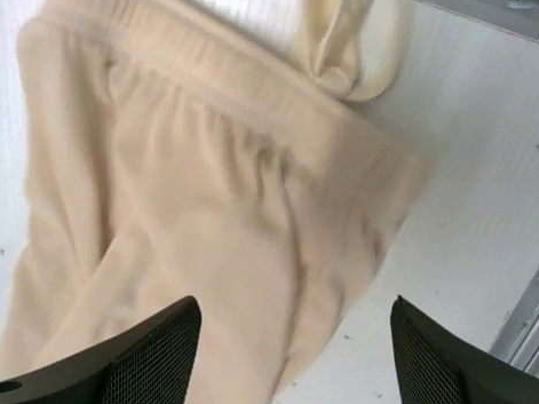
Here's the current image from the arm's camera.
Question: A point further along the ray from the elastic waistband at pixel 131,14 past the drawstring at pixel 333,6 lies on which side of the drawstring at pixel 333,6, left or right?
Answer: Right.

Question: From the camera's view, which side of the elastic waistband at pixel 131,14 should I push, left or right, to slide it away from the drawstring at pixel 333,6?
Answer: Right.

